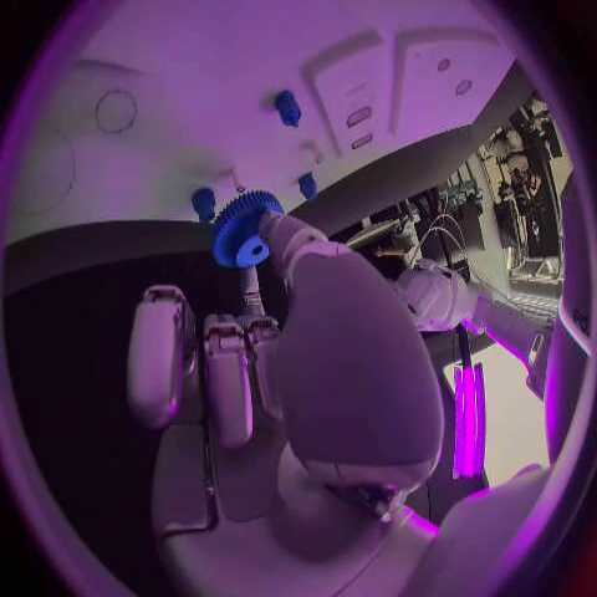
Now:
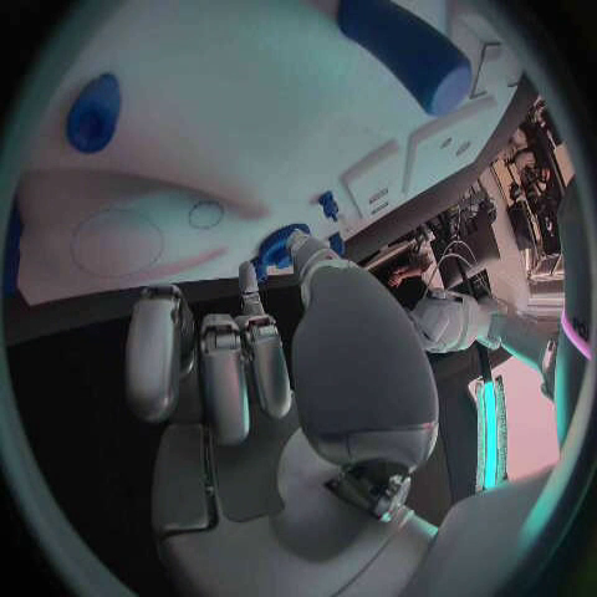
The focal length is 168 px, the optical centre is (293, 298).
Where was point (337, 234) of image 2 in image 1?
[309, 175]
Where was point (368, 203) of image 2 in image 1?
[346, 126]
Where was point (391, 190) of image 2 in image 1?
[375, 117]
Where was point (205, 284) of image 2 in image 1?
[148, 232]
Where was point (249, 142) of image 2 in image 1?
out of view
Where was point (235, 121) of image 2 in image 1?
out of view
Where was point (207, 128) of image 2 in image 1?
out of view
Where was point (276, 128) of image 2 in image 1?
out of view
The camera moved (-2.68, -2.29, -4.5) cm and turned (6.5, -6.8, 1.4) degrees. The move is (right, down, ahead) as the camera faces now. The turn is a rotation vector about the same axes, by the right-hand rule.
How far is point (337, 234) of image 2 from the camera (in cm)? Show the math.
Match in image 1: (309, 175)
Lens distortion: too large to triangulate
Depth ≈ 23.1 cm
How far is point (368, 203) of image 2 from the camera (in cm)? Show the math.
Match in image 1: (346, 126)
Lens distortion: too large to triangulate
Depth ≈ 16.3 cm
